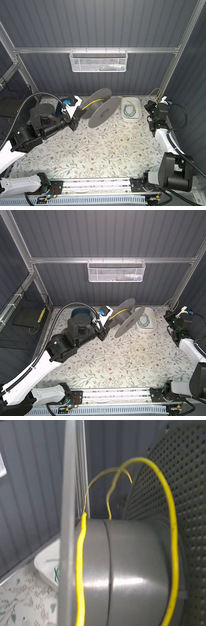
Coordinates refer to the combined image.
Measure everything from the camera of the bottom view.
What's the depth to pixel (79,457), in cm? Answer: I'd say 86.6 centimetres.
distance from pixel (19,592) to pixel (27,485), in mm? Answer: Approximately 333 millimetres.
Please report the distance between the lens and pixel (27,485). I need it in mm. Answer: Roughly 710 millimetres from the viewpoint.
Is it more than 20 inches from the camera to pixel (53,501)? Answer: Yes.
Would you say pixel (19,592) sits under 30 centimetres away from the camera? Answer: No.
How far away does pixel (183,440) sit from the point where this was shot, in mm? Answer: Its depth is about 131 millimetres.
